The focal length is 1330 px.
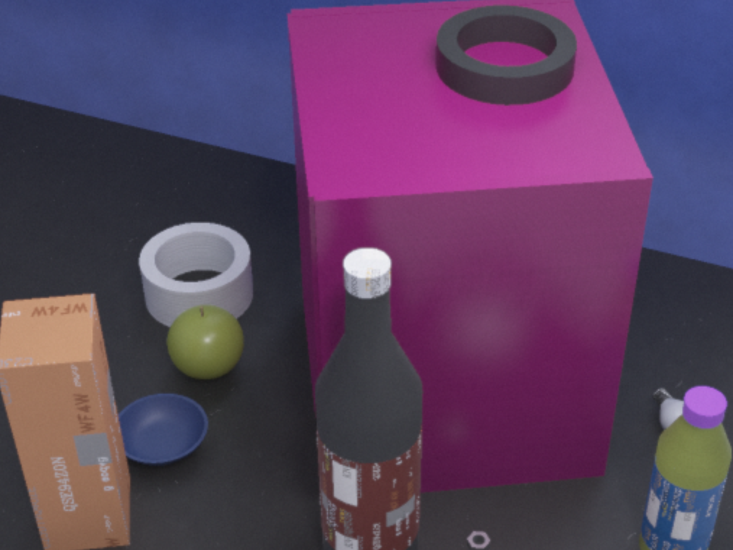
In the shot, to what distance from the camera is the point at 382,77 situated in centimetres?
102.2

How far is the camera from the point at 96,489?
3.361 ft

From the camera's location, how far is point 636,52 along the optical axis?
4.505 feet

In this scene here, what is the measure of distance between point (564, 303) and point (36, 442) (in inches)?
15.81

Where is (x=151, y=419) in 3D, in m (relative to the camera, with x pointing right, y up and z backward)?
(-0.188, -0.126, -1.168)

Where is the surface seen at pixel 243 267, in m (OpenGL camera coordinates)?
(-0.115, 0.007, -1.261)

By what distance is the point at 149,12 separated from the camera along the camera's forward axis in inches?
62.67

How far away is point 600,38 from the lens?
1379mm

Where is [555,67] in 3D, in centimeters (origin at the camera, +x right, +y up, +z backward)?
(14.0, 15.3, -98.6)

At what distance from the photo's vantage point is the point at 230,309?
1264 mm

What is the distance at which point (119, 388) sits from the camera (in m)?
1.207

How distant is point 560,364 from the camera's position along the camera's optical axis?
40.46 inches

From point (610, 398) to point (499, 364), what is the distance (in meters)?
0.105

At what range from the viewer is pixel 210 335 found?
1.175 m
